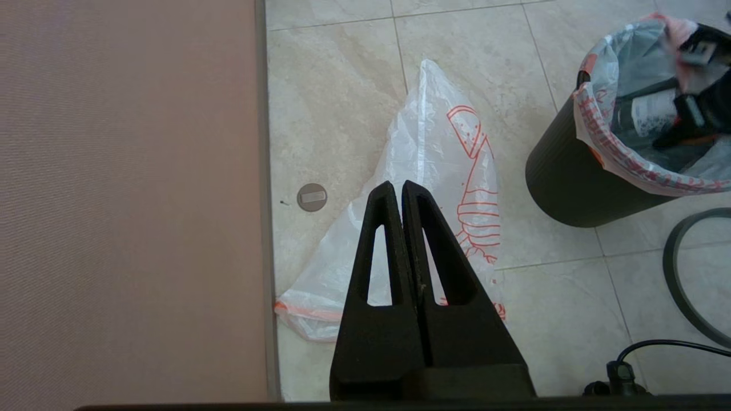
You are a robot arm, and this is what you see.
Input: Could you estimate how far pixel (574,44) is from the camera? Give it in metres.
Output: 0.872 metres
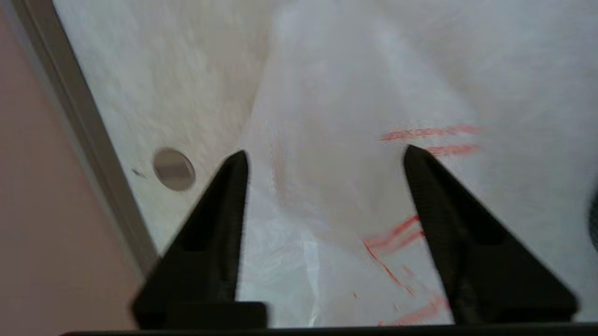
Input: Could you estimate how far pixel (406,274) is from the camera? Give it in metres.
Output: 0.377 metres
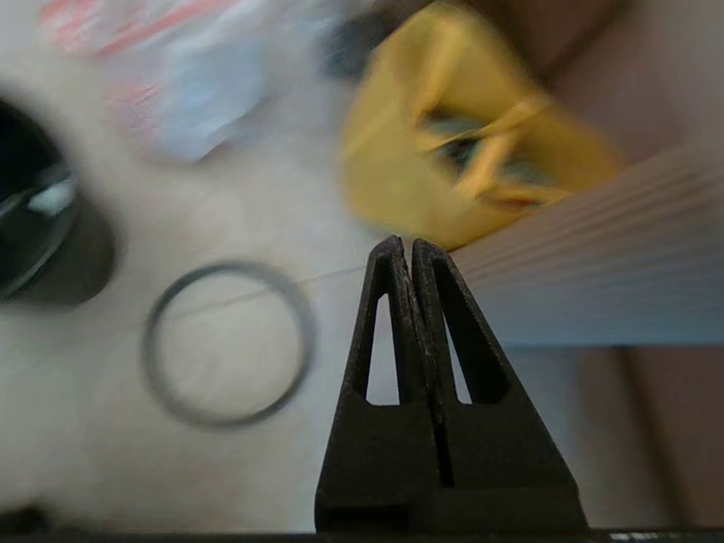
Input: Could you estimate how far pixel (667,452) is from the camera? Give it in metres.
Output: 0.837 metres
